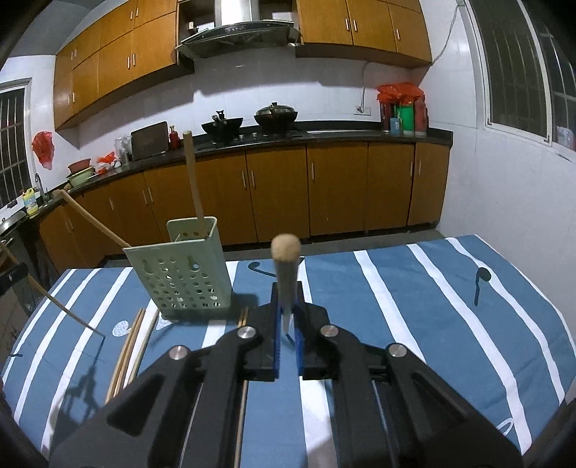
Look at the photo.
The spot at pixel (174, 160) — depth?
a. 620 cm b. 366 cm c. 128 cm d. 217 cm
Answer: c. 128 cm
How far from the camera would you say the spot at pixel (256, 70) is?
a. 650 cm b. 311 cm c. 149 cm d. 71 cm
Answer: c. 149 cm
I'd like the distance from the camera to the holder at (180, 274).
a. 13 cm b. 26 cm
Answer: b. 26 cm
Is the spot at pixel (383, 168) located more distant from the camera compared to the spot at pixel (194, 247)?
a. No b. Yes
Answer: b. Yes
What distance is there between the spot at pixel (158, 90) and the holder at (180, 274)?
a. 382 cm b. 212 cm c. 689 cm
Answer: b. 212 cm
